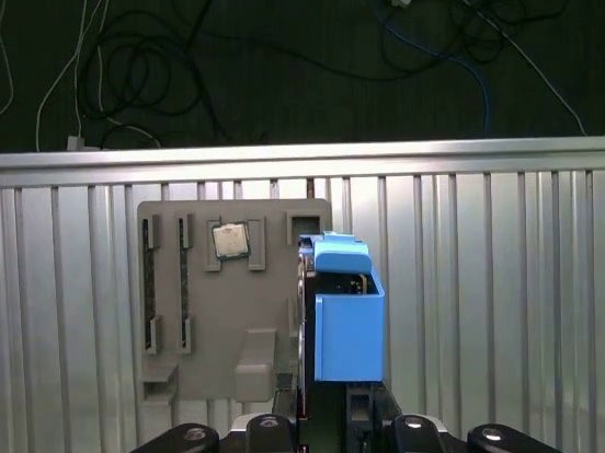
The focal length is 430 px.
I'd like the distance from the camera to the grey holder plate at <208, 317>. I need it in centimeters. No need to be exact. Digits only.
47
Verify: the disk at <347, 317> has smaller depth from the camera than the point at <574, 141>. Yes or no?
Yes
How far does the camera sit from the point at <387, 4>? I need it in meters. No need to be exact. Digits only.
1.31
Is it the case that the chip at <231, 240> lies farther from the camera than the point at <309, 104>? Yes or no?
No
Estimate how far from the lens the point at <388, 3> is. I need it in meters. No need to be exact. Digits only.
1.31
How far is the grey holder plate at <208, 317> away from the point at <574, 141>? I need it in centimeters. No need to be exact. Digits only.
46
